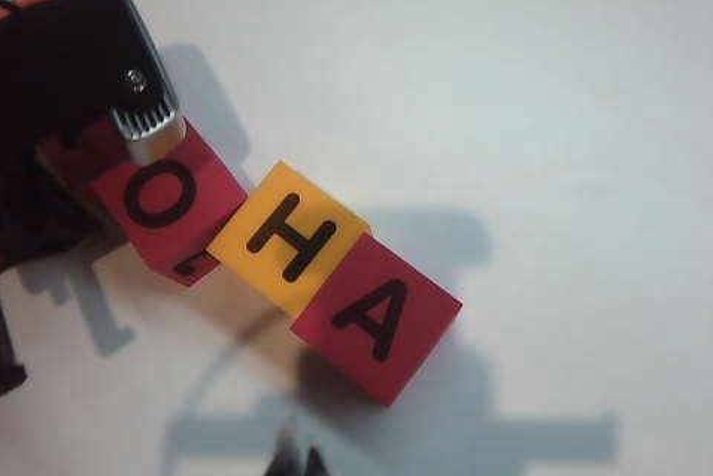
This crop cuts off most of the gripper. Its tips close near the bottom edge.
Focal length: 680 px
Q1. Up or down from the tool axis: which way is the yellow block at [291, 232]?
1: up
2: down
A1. 2

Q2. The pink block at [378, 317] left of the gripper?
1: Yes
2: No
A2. 2

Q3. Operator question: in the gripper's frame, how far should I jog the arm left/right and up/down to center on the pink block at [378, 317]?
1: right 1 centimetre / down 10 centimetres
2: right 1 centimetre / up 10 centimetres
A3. 1

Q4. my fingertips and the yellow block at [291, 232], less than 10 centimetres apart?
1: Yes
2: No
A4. 2

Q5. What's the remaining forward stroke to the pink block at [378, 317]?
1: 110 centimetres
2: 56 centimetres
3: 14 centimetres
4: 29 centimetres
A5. 3

